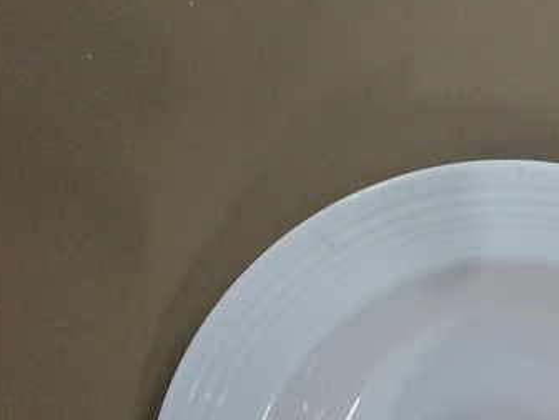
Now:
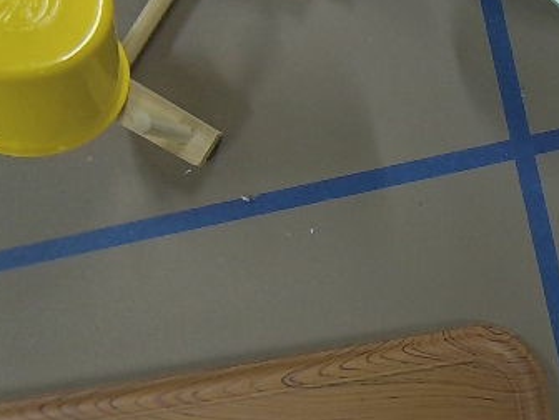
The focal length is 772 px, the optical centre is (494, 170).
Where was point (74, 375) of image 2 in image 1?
out of view
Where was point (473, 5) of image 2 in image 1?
out of view
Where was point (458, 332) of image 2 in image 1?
out of view
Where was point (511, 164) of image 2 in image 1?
out of view
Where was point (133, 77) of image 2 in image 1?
out of view
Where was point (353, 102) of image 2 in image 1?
out of view
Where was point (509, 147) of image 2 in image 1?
out of view
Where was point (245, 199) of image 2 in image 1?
out of view
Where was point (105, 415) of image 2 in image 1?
out of view
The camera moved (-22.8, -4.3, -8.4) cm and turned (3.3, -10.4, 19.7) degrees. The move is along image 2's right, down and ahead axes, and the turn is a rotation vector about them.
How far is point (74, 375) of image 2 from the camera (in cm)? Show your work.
In image 1: out of view, so can't triangulate
Depth by eye ≈ 37.0 cm
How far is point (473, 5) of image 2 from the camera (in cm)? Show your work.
In image 1: out of view, so can't triangulate
Depth by eye ≈ 37.9 cm
